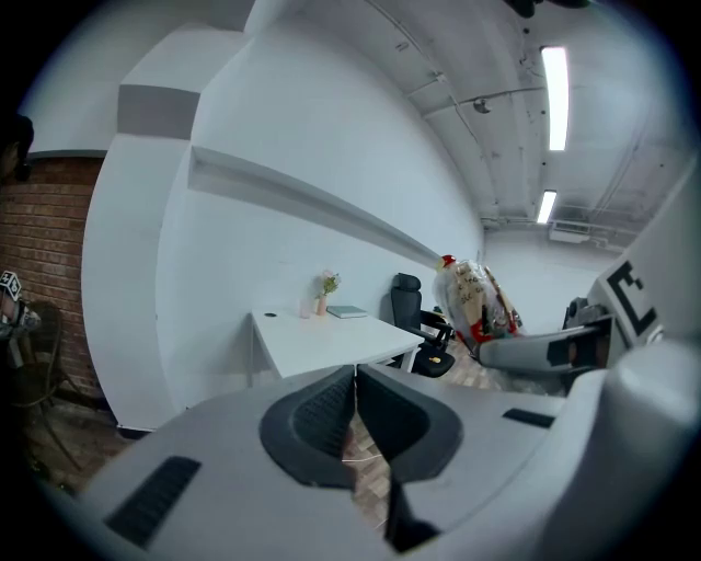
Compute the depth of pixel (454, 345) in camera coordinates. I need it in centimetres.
303.1 cm
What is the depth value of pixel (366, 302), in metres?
1.432 m
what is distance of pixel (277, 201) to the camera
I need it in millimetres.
877 mm
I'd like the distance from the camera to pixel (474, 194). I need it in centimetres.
284.2 cm
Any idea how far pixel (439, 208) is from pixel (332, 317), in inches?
75.4 in
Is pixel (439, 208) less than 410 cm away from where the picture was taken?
yes
